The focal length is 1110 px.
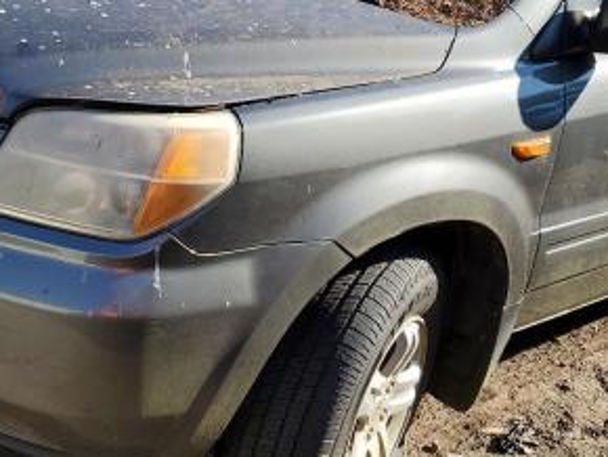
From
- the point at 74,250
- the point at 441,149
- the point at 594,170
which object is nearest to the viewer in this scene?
the point at 74,250

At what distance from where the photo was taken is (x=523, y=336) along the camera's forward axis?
4.17 metres

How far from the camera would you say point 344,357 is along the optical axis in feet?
7.85

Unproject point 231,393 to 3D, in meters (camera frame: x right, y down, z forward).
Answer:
(-0.15, 0.33, 2.25)

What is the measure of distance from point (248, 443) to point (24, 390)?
54 cm

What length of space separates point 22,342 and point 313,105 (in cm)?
73

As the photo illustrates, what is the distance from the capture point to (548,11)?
9.11 feet

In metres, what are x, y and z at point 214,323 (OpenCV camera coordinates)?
(-0.17, 0.18, 2.13)

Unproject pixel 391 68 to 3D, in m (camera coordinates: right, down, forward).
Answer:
(0.19, -0.36, 2.46)

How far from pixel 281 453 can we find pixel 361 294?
0.38m

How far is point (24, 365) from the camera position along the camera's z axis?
6.81 ft

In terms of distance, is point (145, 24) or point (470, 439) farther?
point (470, 439)

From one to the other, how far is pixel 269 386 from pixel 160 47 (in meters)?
0.75

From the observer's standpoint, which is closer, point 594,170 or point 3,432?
point 3,432

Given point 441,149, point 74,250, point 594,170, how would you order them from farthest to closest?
point 594,170 → point 441,149 → point 74,250

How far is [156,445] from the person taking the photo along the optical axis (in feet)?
7.22

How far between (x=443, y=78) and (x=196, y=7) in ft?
1.91

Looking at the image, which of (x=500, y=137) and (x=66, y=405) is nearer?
(x=66, y=405)

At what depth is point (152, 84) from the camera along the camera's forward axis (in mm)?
2101

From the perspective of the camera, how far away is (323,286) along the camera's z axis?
7.67 feet

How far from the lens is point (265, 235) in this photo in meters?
2.17

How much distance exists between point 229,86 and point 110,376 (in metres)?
0.60

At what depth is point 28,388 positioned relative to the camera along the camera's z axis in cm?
210
